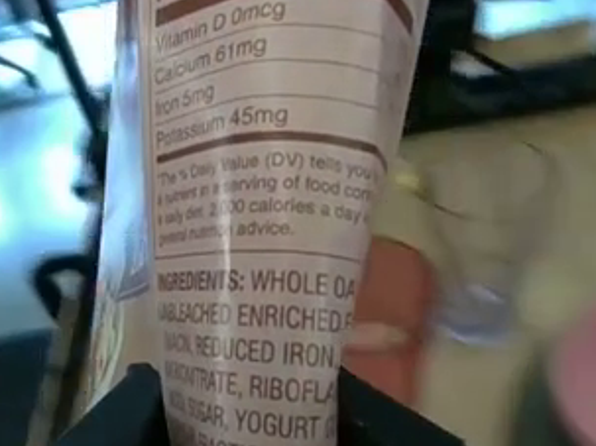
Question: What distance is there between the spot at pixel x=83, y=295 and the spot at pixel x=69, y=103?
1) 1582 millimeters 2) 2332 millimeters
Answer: 2) 2332 millimeters

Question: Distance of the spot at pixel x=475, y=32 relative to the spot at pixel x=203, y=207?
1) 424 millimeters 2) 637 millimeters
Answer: 2) 637 millimeters

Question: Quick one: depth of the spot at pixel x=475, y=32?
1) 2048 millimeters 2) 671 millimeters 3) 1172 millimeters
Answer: 2) 671 millimeters

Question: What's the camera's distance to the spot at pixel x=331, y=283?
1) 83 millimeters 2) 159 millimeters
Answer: 1) 83 millimeters

